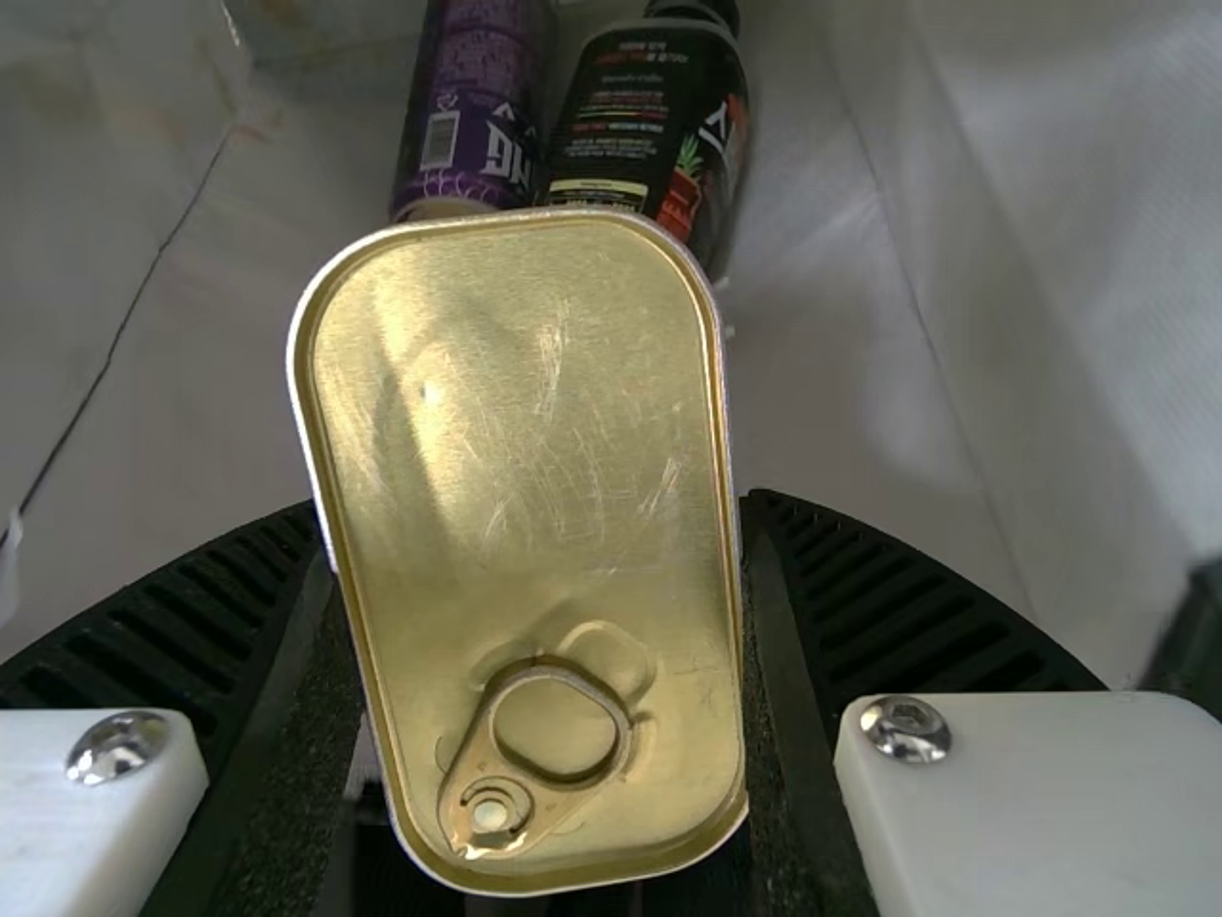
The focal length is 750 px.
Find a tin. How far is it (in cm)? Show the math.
Pixel: (516, 440)
Opposite edges: (337, 574), (735, 530)
Span in pixels = √((735 − 337)² + (574 − 530)²) = 400 px
Actual span ≈ 5.4 cm
Depth = focal length × actual span / span in pixels = 750 × 5.4 / 400 = 10.1 cm
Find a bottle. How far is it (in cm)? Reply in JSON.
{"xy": [650, 115], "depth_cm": 25.9}
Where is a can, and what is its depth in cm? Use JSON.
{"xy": [468, 96], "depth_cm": 27.5}
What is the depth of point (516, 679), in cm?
10.3
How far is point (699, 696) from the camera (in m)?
0.107
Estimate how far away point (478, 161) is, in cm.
26.6
